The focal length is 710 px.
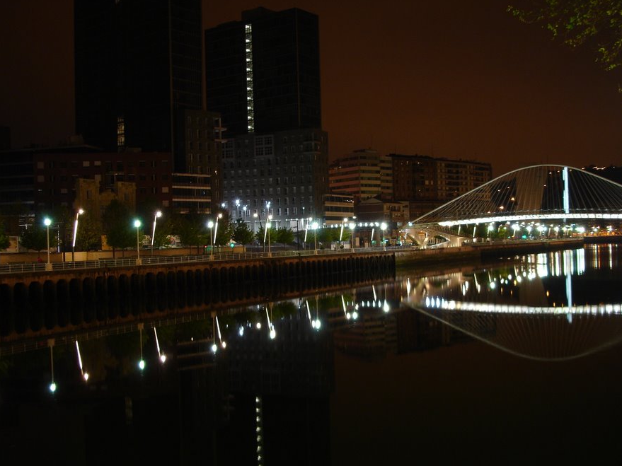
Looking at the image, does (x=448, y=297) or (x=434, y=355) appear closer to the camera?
(x=434, y=355)

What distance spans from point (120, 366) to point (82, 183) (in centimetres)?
5427

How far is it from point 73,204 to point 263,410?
63031 millimetres

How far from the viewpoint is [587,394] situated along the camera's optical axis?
820 inches

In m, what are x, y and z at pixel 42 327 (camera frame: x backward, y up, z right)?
(-36.35, -4.85, -13.75)

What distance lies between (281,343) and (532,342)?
11.2 metres

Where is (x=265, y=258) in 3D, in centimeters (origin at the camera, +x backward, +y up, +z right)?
(-6521, -234, -422)

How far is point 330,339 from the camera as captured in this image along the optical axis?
33.3 m

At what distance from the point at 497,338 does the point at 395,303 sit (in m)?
17.8

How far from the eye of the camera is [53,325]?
37225 millimetres

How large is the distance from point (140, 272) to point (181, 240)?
79.9ft

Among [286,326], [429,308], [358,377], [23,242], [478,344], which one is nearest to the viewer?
[358,377]

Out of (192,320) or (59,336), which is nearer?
(59,336)

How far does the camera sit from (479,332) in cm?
3507

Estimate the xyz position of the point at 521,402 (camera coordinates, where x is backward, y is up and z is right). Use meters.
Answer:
(-20.26, -4.86, 6.02)

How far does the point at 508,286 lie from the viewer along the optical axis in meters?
63.1

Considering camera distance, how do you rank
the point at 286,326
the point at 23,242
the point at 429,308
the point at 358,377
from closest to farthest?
1. the point at 358,377
2. the point at 286,326
3. the point at 429,308
4. the point at 23,242

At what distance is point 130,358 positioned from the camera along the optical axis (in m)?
27.9

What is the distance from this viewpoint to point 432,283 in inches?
2748

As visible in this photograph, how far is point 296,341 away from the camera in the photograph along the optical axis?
32903 mm

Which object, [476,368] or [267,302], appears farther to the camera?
[267,302]

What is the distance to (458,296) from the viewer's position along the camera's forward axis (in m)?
55.3

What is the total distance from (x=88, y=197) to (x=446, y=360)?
5827cm
